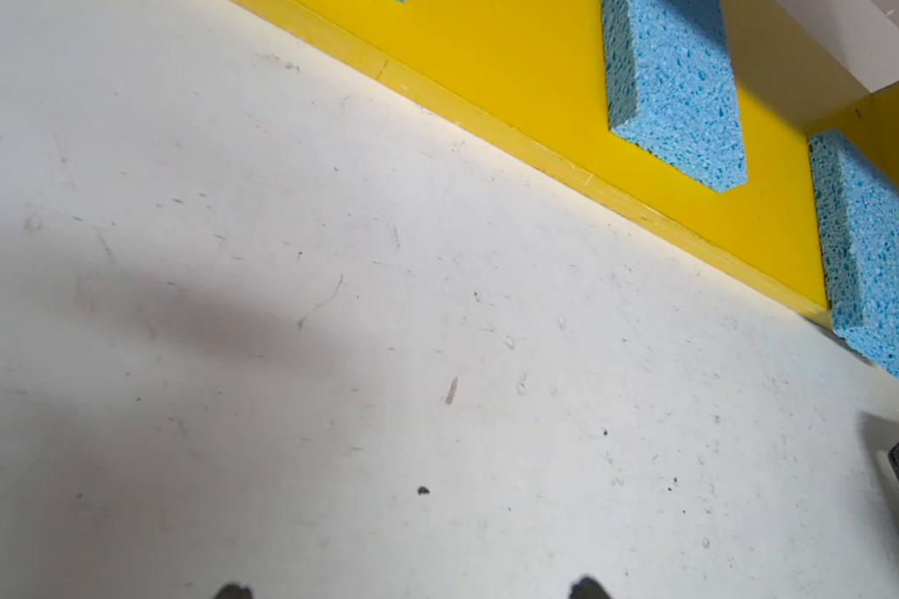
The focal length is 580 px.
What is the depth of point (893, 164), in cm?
40.8
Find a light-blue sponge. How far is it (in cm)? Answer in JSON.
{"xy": [857, 203], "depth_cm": 32.4}
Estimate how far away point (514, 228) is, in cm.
21.3
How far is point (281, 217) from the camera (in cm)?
16.4
